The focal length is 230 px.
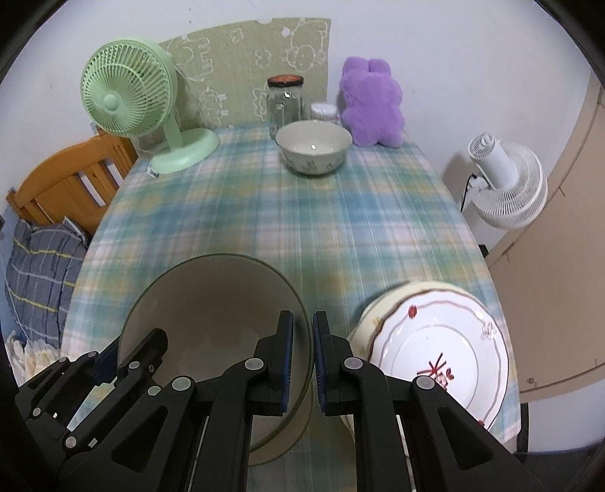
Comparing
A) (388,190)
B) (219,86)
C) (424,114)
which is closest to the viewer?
(388,190)

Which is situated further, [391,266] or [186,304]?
[391,266]

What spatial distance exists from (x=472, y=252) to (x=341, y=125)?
37.0 centimetres

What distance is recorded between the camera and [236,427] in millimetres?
50

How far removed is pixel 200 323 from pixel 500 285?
1438mm

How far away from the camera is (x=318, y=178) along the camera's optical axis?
38.4 cm

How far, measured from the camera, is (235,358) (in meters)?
0.16

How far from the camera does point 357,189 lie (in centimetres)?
36.7

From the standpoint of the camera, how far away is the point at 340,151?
0.32 metres

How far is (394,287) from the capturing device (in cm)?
27.4

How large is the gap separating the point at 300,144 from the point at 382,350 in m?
0.35

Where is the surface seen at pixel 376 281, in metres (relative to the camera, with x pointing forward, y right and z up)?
(0.279, 0.094, -0.027)

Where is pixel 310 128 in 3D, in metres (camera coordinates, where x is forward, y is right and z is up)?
(0.373, 0.017, 0.235)

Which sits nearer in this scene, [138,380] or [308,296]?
[138,380]

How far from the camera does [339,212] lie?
0.34 meters

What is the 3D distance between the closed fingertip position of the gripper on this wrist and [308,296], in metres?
0.14

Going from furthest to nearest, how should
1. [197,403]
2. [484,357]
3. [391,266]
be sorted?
[391,266], [484,357], [197,403]

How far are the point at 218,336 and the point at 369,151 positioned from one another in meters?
0.44

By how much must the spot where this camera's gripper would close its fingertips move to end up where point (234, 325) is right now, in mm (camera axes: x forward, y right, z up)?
(32, -50, -12)

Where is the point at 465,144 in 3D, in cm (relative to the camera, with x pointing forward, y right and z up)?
(54.6, 53.4, 37.2)

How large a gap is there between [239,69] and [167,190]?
320 millimetres

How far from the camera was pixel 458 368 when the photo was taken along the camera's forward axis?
191 millimetres

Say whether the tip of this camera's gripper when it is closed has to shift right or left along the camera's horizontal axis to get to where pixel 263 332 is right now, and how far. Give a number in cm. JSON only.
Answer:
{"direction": "left", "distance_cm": 2.7}

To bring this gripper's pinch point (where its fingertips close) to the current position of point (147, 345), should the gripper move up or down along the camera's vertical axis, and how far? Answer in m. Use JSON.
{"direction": "down", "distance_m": 0.018}

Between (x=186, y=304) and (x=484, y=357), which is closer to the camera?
(x=186, y=304)

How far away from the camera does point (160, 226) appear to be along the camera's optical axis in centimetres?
33.3

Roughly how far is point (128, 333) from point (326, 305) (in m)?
0.21
